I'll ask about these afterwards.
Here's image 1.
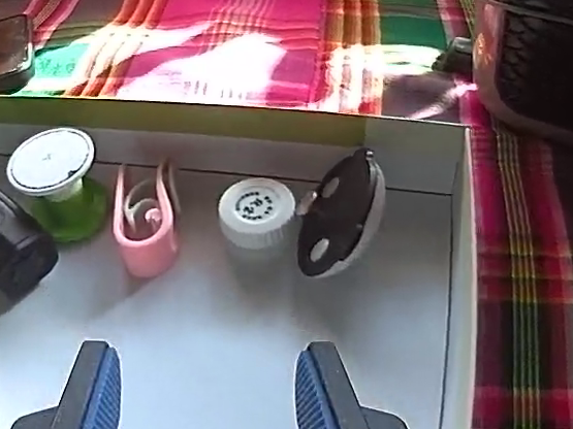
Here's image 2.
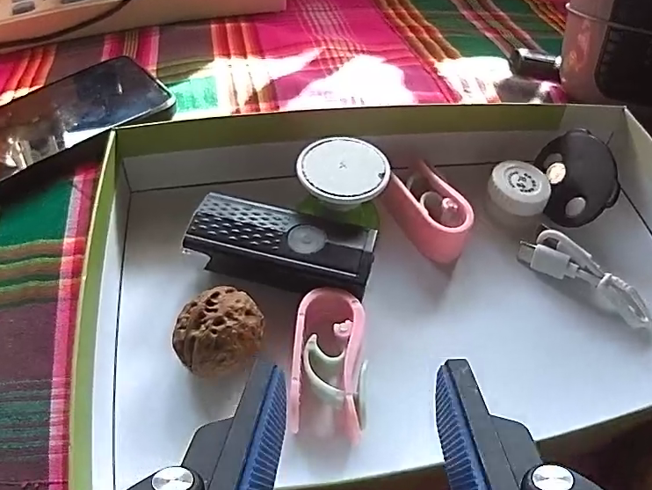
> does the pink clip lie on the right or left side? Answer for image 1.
left
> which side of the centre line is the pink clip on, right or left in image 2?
right
